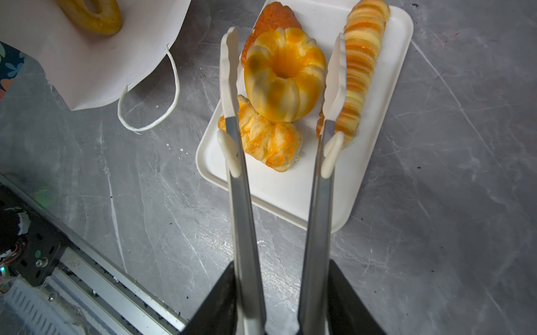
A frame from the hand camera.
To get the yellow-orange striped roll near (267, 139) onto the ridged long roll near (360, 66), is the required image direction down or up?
Up
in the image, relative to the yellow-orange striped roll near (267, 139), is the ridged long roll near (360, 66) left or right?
Right
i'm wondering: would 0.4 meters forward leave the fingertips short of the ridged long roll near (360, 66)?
No
